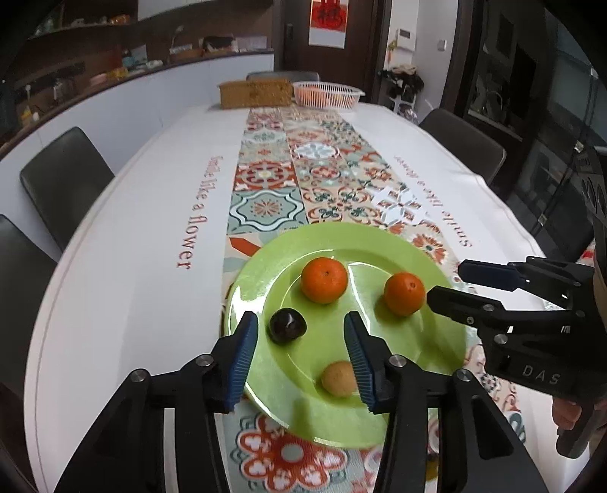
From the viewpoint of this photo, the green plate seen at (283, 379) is 15.4 centimeters away.
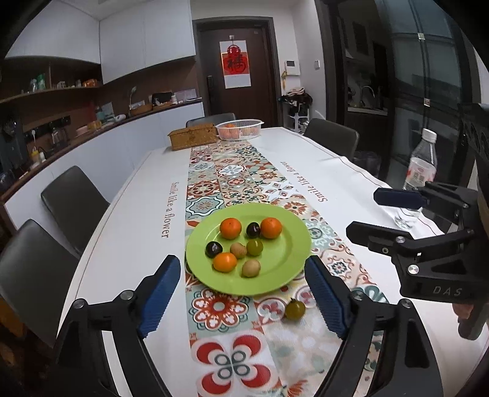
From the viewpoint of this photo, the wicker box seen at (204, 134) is 93.8 centimeters away.
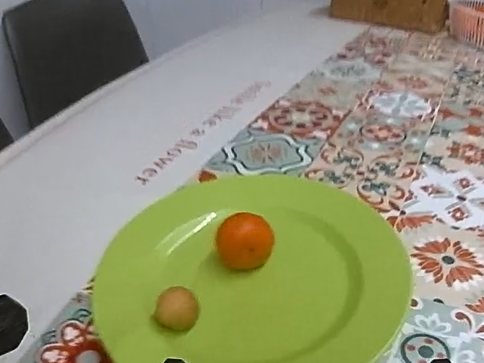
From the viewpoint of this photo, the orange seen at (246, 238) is 30.6 centimeters away.
